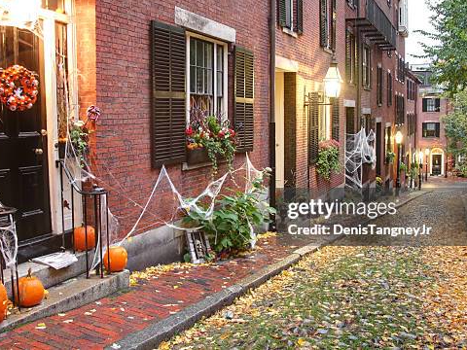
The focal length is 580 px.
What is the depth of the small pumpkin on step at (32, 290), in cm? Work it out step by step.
Edges: (30, 268), (30, 307)
Actual size ≈ 33.8 cm
Size in the image = 307 - 268 = 39 px
Depth = focal length * actual size / size in the image = 580 * 33.8 / 39 = 502.7 cm
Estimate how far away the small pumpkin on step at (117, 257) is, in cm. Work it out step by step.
Edges: (115, 245), (115, 272)
Actual size ≈ 29.8 cm
Size in the image = 272 - 245 = 27 px
Depth = focal length * actual size / size in the image = 580 * 29.8 / 27 = 640.1 cm
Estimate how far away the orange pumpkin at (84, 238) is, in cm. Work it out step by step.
Edges: (82, 225), (82, 251)
Actual size ≈ 28.9 cm
Size in the image = 251 - 225 = 26 px
Depth = focal length * actual size / size in the image = 580 * 28.9 / 26 = 644.7 cm
